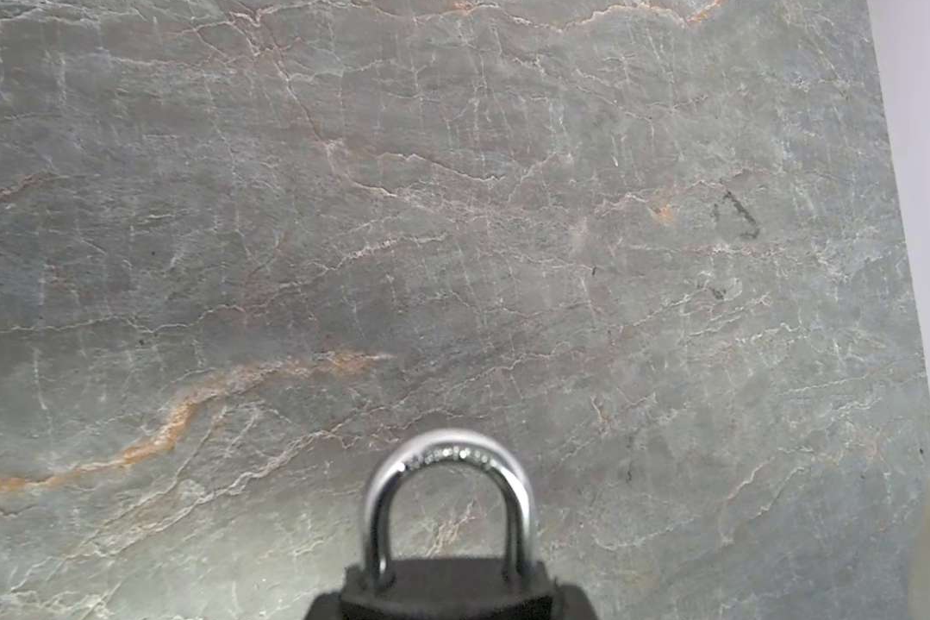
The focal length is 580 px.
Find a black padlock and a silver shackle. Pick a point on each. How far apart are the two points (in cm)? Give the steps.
Black padlock: at (445, 619), depth ~ 8.2 cm
Silver shackle: at (439, 447), depth ~ 8.4 cm
Difference in the image plane ~ 2.2 cm
Depth difference = 8.4 - 8.2 = 0.2 cm
Total distance = sqrt(difference in the image plane**2 + depth difference**2) = sqrt(2.2**2 + 0.2**2) = 2.2 cm
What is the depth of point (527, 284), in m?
0.33
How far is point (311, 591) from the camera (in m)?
0.25
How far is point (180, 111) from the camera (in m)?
0.26
